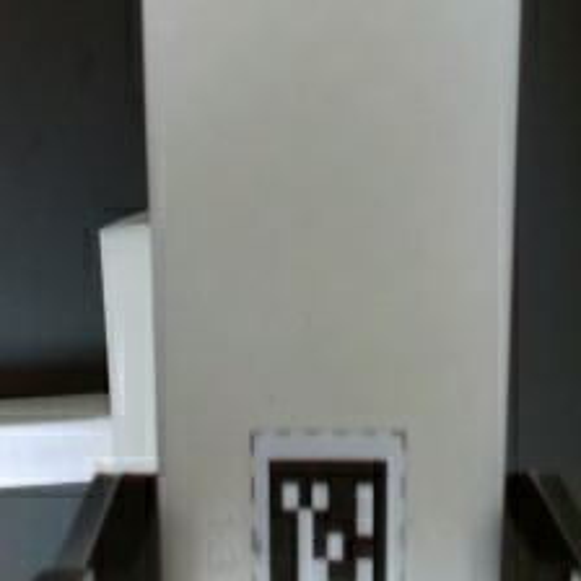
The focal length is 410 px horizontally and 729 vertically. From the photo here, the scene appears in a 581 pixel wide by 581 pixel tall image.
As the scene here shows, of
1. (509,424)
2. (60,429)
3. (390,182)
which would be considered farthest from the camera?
(509,424)

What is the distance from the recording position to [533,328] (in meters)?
0.271

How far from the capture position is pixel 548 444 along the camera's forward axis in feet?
0.915

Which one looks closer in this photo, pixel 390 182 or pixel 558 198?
pixel 390 182

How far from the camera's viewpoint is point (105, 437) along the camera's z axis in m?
0.239

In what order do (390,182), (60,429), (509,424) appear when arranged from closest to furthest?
(390,182), (60,429), (509,424)

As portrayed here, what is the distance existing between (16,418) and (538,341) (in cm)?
32.6

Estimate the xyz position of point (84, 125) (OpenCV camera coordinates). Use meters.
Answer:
(-0.126, -0.054, 0.246)

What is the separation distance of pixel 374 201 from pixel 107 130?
22.1 cm

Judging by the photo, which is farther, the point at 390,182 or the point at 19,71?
the point at 19,71

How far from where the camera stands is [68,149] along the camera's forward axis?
24.6cm

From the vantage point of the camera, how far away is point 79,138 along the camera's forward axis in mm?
246

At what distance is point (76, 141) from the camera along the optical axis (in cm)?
24.6

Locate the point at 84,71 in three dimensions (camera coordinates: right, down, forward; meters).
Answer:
(-0.124, -0.071, 0.243)

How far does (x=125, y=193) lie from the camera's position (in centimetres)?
25.0

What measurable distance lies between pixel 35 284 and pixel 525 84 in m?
0.311

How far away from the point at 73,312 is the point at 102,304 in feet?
0.058

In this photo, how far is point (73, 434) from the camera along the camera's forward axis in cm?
23.8

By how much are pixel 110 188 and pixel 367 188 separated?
0.219 metres

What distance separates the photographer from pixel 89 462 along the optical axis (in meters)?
0.241

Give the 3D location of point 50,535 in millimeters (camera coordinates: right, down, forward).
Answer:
(-156, 90, 262)

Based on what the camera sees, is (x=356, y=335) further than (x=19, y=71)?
No
